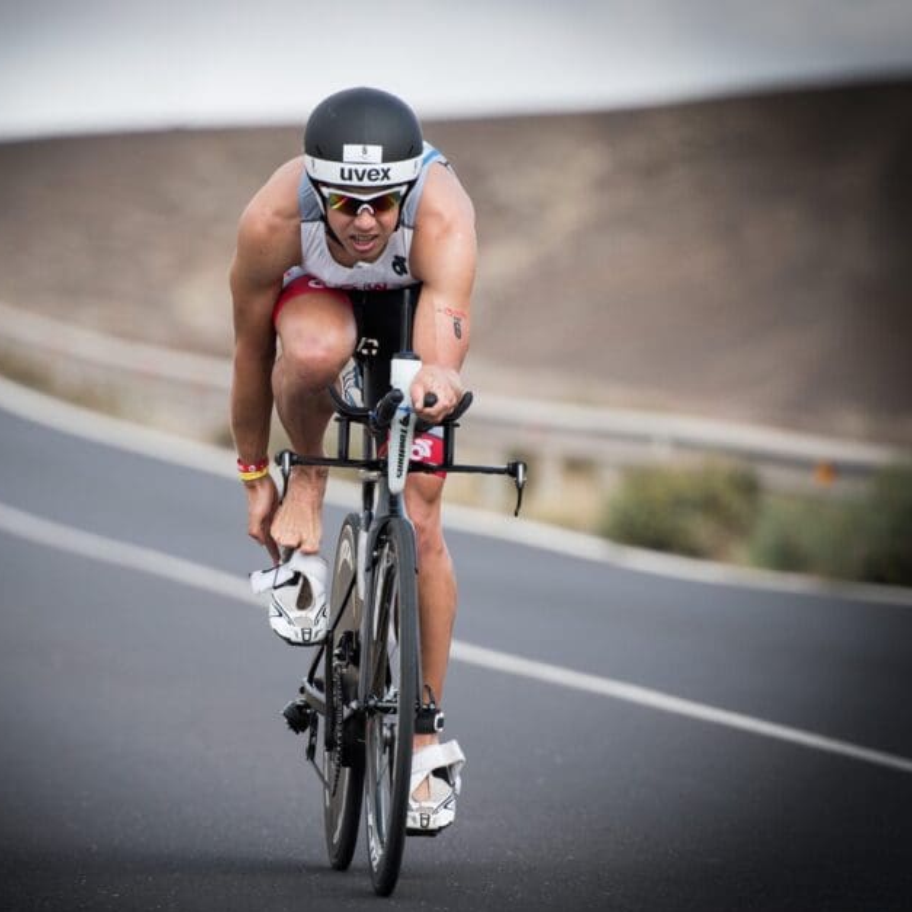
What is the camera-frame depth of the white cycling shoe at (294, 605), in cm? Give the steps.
Opposite edges: (295, 552), (295, 646)
Actual size across the view ≈ 30.9 cm
Apparent size = 646 - 552 = 94 px
Focal length ≈ 4750 px
Distance from the camera = focal length · actual size / apparent size = 4750 · 30.9 / 94 = 1561.4 cm
